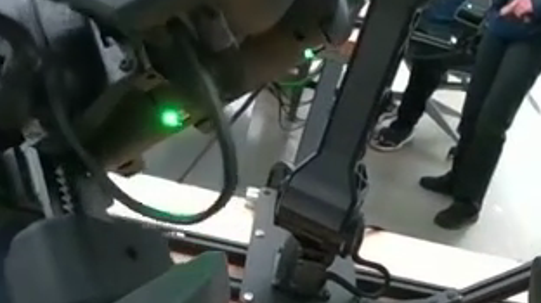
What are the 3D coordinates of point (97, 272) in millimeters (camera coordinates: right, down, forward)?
(-58, 42, 197)

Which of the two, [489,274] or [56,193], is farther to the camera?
[489,274]

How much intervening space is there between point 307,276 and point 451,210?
2.072 m

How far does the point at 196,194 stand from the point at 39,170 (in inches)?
20.64

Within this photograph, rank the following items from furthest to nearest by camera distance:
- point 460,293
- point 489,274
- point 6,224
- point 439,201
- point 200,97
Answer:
point 439,201, point 489,274, point 460,293, point 6,224, point 200,97

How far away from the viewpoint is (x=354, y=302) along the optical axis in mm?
610

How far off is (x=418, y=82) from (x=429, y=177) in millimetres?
482

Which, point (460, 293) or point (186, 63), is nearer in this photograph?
point (186, 63)

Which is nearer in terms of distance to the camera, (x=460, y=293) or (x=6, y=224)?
(x=6, y=224)

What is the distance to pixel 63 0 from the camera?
14.7 cm

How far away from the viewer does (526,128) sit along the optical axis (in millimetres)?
3742

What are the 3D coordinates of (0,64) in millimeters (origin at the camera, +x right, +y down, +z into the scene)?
(-81, -26, 183)

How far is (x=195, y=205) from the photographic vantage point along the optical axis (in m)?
0.719

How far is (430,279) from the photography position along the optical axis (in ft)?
2.245

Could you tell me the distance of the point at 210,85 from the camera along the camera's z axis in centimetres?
21.2

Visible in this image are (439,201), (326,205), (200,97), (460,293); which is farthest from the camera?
(439,201)

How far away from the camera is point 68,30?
0.651 feet

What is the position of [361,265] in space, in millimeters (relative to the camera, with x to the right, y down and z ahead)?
(112, 141, 677)

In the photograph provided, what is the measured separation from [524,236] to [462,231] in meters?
0.357

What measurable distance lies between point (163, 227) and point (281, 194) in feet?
0.582

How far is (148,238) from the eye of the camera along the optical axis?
23.1cm

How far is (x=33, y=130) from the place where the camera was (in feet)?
0.695

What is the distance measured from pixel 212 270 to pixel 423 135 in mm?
3282
